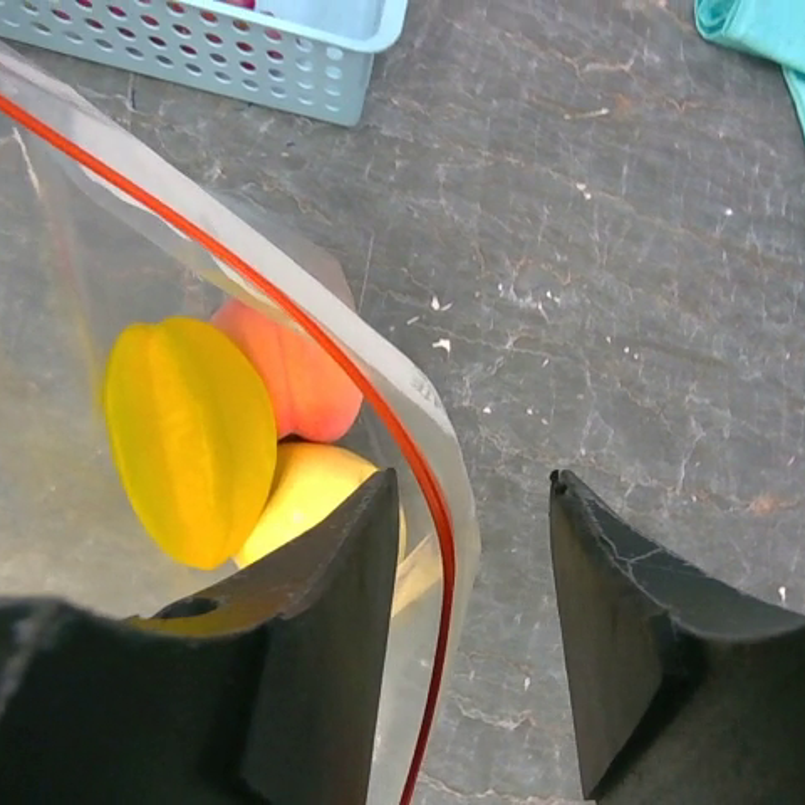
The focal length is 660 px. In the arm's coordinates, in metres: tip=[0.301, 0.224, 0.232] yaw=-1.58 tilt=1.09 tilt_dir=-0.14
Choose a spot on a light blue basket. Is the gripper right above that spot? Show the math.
Light blue basket: at (307, 67)
Where the gripper would land: (378, 505)
Error right in the picture: about -0.049 m
Error up in the picture: about 0.218 m
Picture right, in the arm's axes = (cos(yaw), sin(yaw)) = (cos(-1.58), sin(-1.58)) = (-0.009, -1.000)
Picture up, in the arm's axes = (-sin(yaw), cos(yaw)) = (1.000, -0.009)
Move = error right * picture right + error up * picture up = -0.049 * (-0.009, -1.000) + 0.218 * (1.000, -0.009) = (0.218, 0.047) m
New position = tip + move = (0.301, 0.224) + (0.218, 0.047) = (0.519, 0.271) m
Distance to move = sqrt(0.218^2 + 0.047^2) = 0.223 m
Lined up (within 0.02 m)? 0.223 >= 0.02, so no
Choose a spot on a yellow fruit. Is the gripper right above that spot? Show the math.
Yellow fruit: at (188, 410)
Where the gripper would land: (378, 505)
Error right in the picture: about -0.079 m
Error up in the picture: about 0.028 m
Picture right, in the arm's axes = (cos(yaw), sin(yaw)) = (cos(-1.58), sin(-1.58)) = (-0.009, -1.000)
Picture up, in the arm's axes = (-sin(yaw), cos(yaw)) = (1.000, -0.009)
Move = error right * picture right + error up * picture up = -0.079 * (-0.009, -1.000) + 0.028 * (1.000, -0.009) = (0.029, 0.079) m
New position = tip + move = (0.301, 0.224) + (0.029, 0.079) = (0.330, 0.303) m
Distance to move = sqrt(0.029^2 + 0.079^2) = 0.084 m
Lined up (within 0.02 m)? 0.084 >= 0.02, so no
